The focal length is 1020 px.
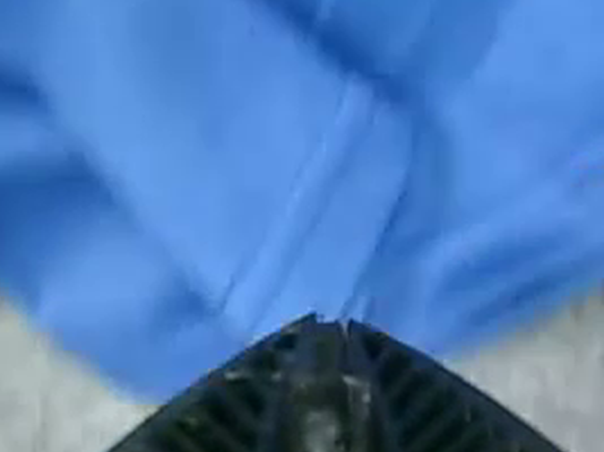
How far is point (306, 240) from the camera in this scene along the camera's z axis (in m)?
0.197

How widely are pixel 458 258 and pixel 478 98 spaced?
3.2 cm

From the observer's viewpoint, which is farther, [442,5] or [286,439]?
[442,5]

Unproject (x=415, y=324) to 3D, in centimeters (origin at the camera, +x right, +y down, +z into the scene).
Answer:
(2.3, 2.0, 20.4)

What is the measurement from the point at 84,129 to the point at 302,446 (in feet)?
0.286

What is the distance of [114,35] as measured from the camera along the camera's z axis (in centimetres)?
18.4

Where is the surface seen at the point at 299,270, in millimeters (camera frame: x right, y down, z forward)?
(0, 8, 198)

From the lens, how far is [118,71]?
18.6 centimetres

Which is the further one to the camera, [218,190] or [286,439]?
[218,190]

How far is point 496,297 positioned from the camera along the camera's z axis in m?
0.202

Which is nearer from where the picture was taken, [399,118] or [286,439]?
[286,439]

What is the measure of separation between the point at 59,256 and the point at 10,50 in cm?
4.0

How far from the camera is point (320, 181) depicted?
0.193 meters

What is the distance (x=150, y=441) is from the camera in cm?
10.8

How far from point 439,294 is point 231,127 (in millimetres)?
53

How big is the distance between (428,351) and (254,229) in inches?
1.72

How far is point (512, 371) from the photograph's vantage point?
8.23 inches

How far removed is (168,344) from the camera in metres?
0.206

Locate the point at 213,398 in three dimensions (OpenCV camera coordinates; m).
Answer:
(-0.010, 0.019, 0.117)

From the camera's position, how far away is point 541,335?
206 mm

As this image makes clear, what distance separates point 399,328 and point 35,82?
0.270 ft
